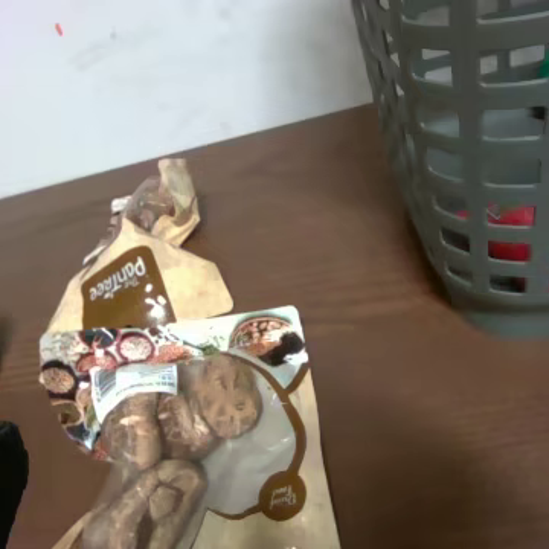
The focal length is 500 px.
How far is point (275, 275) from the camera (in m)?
0.391
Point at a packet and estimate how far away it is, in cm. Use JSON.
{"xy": [189, 409], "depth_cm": 25.7}
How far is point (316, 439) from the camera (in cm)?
26.2
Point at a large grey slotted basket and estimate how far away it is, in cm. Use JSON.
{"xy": [467, 162], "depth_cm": 20.4}
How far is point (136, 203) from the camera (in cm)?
42.6
